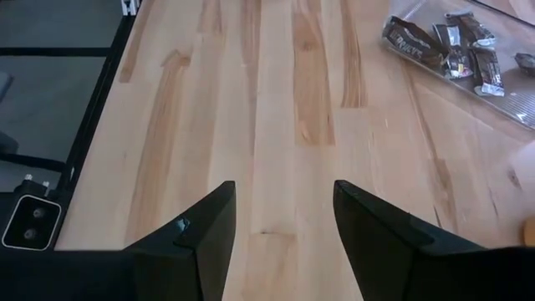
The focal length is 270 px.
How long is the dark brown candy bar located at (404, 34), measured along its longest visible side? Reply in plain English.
Probably 8.0 cm.

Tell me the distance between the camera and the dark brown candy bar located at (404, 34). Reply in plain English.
I'd estimate 32.6 cm.

